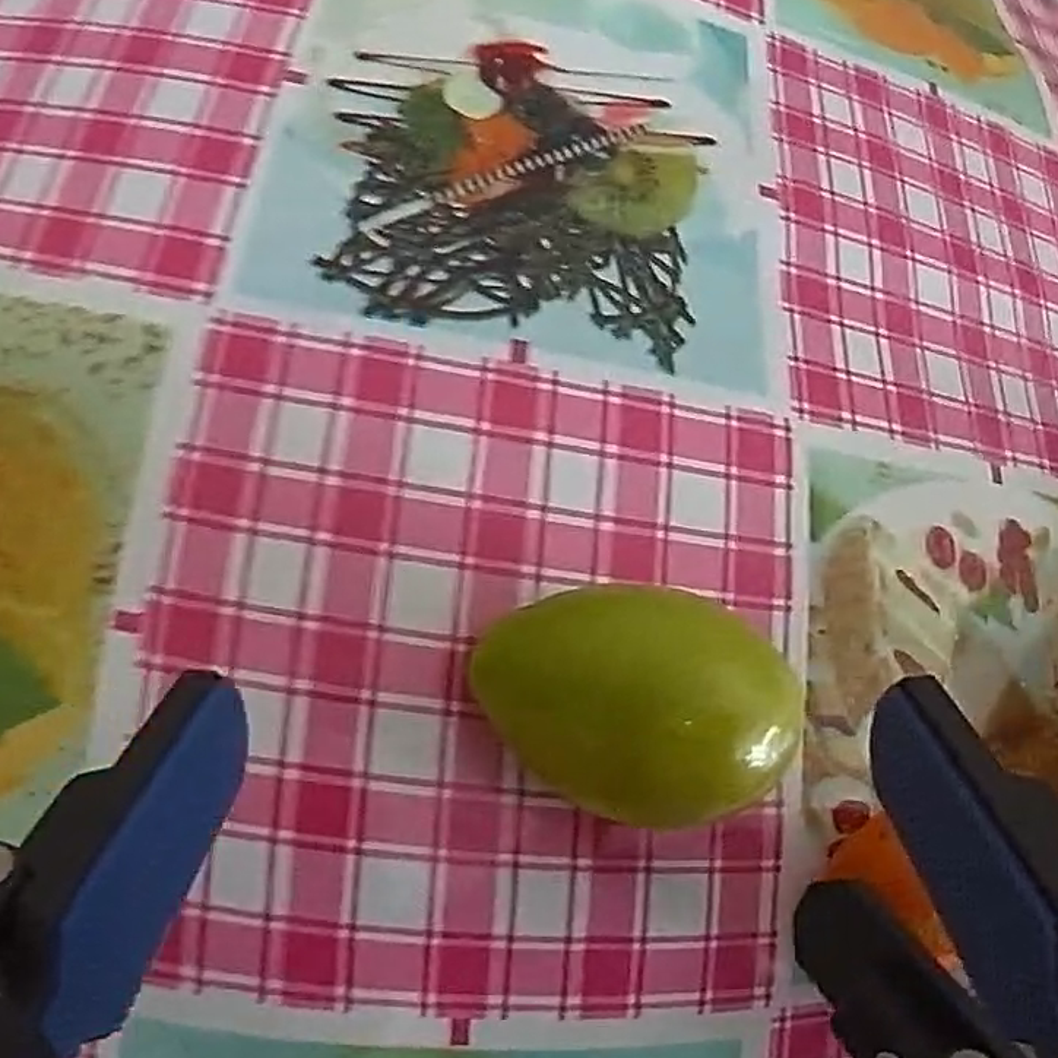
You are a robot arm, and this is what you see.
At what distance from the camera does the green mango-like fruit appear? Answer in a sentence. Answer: The green mango-like fruit lies at roughly 5.0 inches from the camera.
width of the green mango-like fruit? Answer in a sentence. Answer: The width across the green mango-like fruit works out to 1.5 inches.
